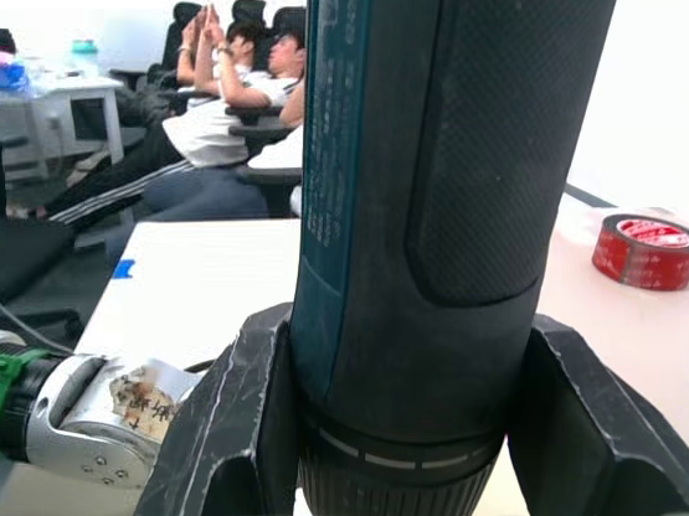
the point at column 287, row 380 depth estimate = 2.9 inches
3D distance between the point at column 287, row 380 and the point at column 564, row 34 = 2.3 inches
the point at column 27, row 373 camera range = 9.6 inches
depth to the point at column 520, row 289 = 2.5 inches
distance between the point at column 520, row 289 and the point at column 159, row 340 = 15.7 inches
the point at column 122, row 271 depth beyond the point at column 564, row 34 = 18.3 inches
